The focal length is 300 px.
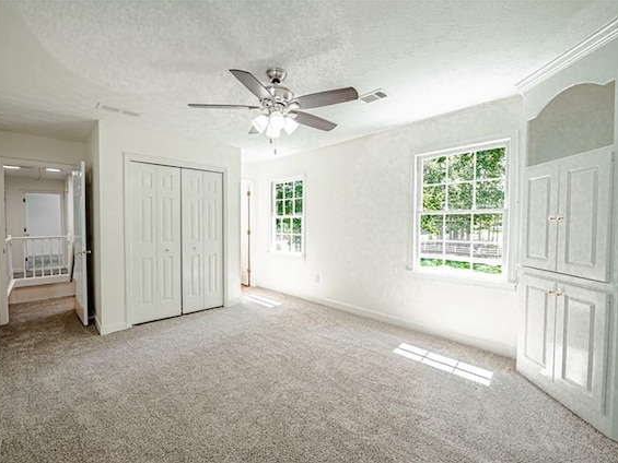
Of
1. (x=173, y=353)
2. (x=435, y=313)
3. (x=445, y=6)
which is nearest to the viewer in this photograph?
(x=445, y=6)

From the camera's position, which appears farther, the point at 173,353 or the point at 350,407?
the point at 173,353

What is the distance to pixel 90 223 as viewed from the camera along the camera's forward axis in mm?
4124

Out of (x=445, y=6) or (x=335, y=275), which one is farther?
(x=335, y=275)

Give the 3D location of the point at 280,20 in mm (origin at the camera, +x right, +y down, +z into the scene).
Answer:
(-174, -1268, 1816)

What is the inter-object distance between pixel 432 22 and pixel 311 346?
3014mm

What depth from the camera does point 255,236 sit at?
6310 mm

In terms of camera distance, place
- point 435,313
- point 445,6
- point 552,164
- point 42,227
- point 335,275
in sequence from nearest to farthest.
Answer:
1. point 445,6
2. point 552,164
3. point 435,313
4. point 335,275
5. point 42,227

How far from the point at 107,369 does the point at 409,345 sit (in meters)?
3.02

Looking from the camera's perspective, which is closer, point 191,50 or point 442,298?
point 191,50

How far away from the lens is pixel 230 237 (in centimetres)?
479

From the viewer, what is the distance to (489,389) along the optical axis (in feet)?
8.27

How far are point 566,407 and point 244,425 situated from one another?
2.35 metres

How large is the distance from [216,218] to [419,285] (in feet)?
10.1

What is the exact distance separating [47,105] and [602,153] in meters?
4.79

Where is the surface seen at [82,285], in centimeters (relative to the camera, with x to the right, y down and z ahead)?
(-295, 70, 386)

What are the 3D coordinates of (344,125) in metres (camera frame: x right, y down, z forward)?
(0.43, -1.34, 3.83)

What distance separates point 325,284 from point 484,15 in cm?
391

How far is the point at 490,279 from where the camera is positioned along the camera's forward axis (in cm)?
329

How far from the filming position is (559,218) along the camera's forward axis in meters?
2.41

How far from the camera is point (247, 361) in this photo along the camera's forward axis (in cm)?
292

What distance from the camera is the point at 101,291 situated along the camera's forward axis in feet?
11.6

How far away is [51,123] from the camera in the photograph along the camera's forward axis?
361 centimetres
